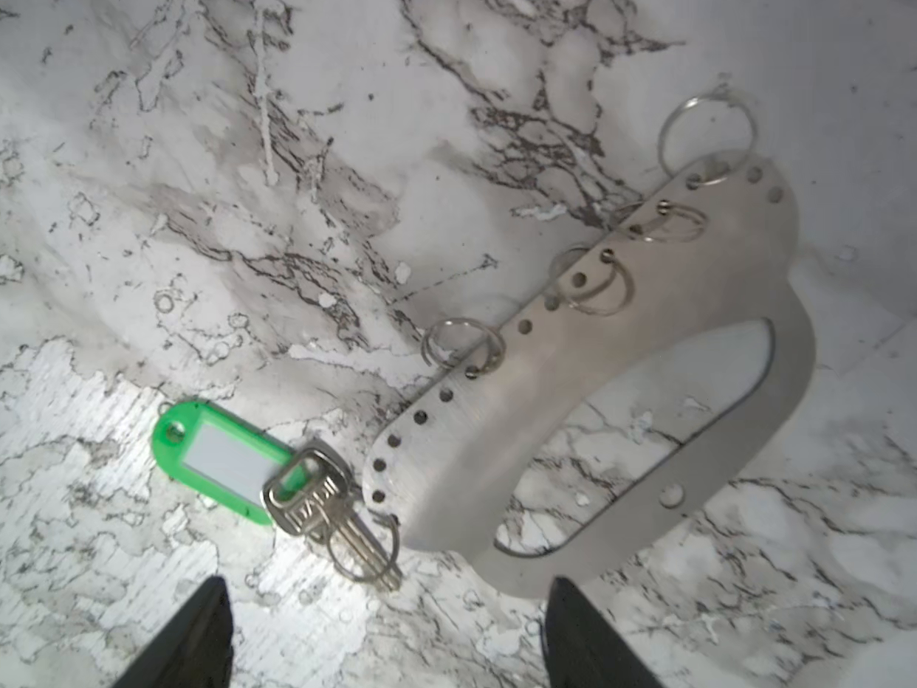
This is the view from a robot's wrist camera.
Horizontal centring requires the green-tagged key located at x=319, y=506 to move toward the right.
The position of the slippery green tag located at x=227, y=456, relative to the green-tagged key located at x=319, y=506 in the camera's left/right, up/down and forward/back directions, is 0.027 meters to the left, 0.016 meters up and 0.004 meters back.
